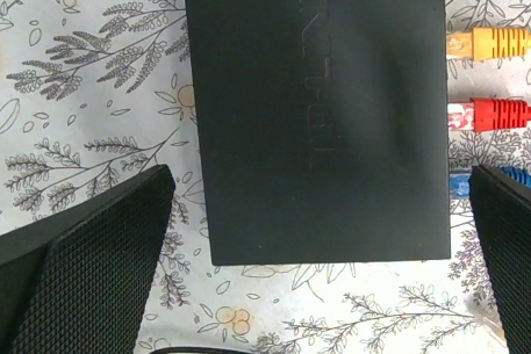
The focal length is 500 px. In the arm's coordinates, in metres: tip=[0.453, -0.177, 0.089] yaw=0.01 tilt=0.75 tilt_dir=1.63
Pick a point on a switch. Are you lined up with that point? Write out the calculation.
Switch: pixel (317, 50)
Where the gripper would land, going straight down: (329, 140)
Error right in the picture ≈ -0.005 m
Error up in the picture ≈ 0.036 m
Picture right, in the arm's axes = (cos(yaw), sin(yaw)) = (cos(0.01), sin(0.01)) = (1.000, 0.010)
Picture up, in the arm's axes = (-sin(yaw), cos(yaw)) = (-0.010, 1.000)
Move = error right * picture right + error up * picture up = -0.005 * (1.000, 0.010) + 0.036 * (-0.010, 1.000) = (-0.005, 0.036) m
Goal = tip + move = (0.453, -0.177) + (-0.005, 0.036) = (0.448, -0.141) m
Distance to move = sqrt((-0.005)^2 + 0.036^2) = 0.036 m
Lined up (within 0.02 m)? 0.036 >= 0.02, so no
